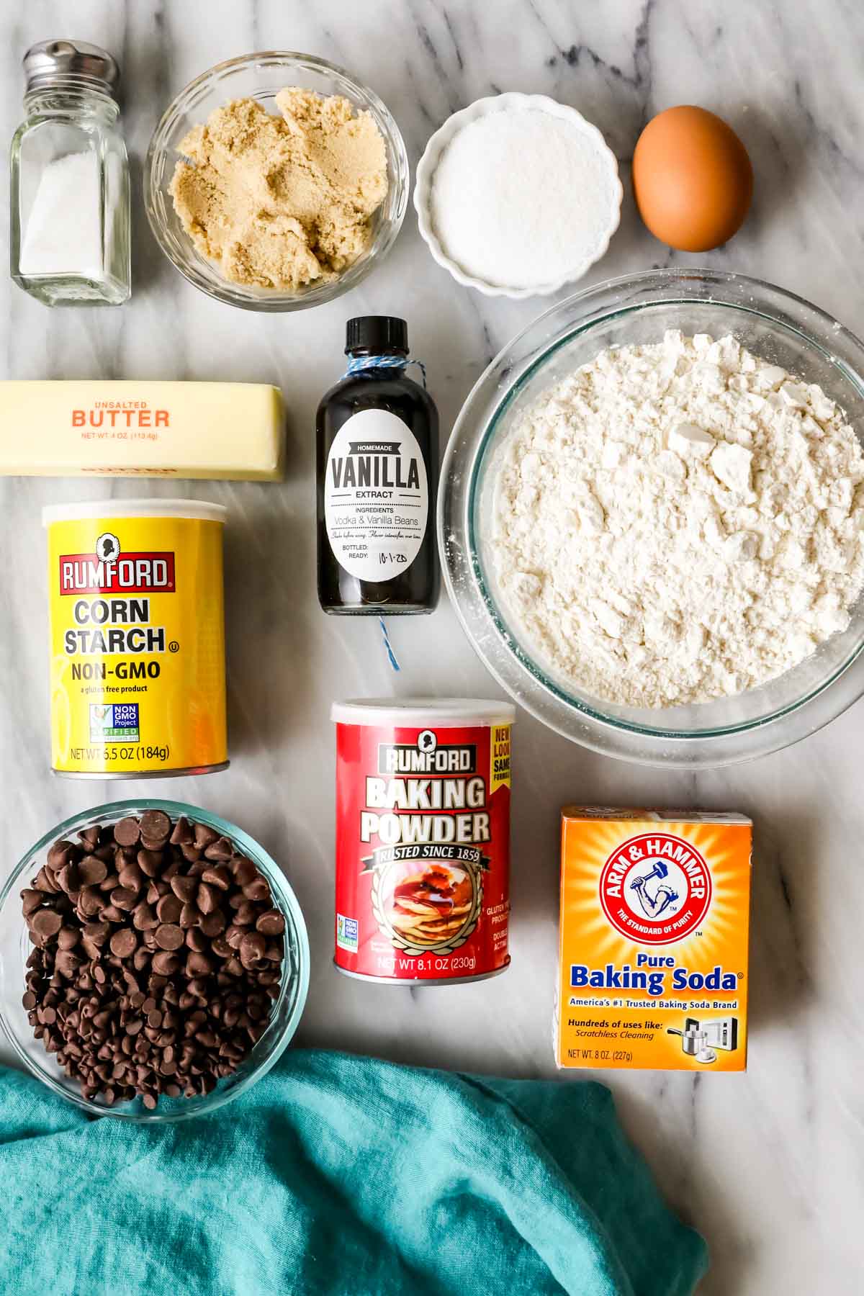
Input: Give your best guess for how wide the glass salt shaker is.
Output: 48mm
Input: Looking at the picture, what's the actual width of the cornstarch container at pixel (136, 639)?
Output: 67mm
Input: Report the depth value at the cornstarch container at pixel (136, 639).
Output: 456mm
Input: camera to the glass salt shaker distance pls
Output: 481mm
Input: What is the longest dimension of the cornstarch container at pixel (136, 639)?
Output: 106mm
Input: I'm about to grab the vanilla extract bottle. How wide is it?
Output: 46mm
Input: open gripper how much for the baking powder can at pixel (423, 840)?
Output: 66mm
